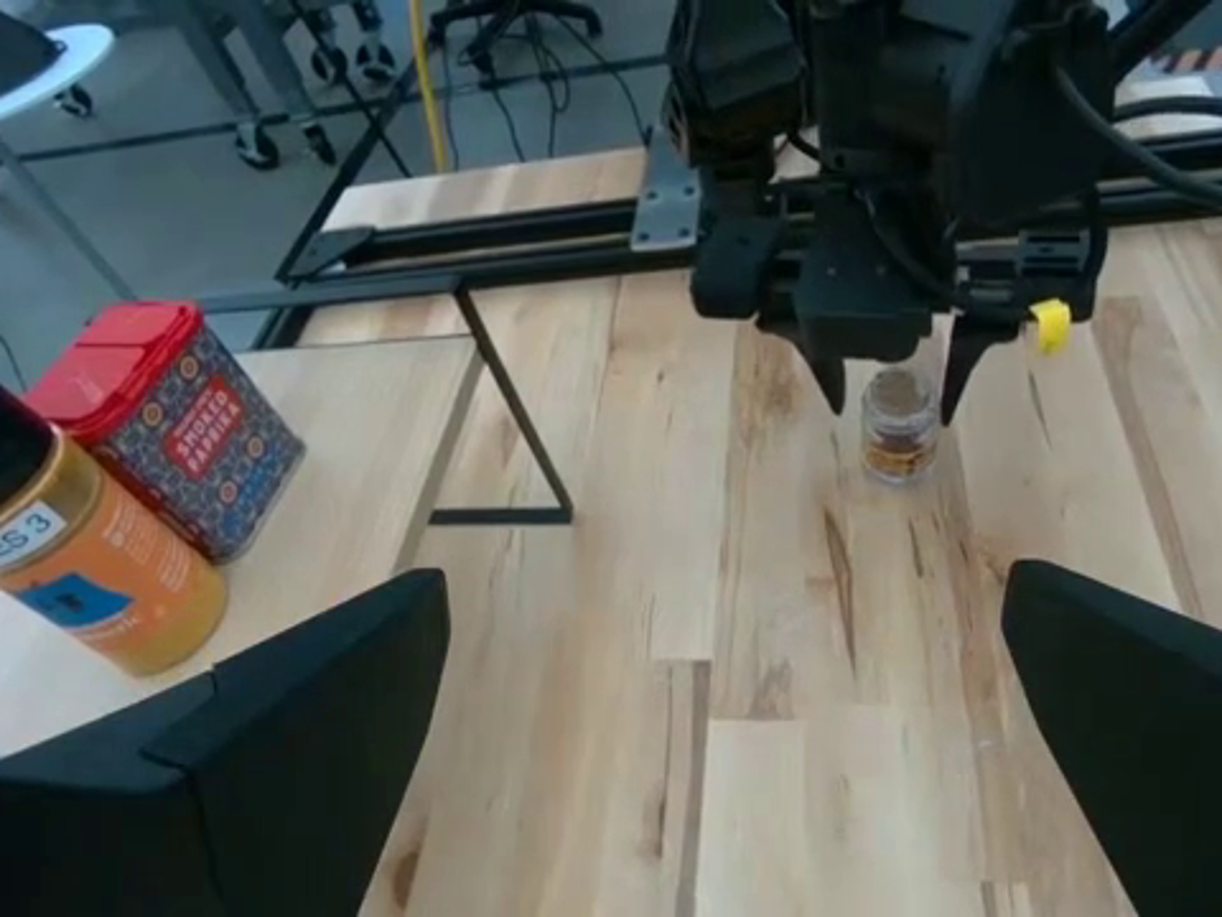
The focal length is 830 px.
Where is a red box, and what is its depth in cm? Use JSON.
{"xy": [146, 390], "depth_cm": 28.0}
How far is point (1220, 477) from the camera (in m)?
0.427
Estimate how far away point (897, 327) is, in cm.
32.5
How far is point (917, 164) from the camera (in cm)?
33.2
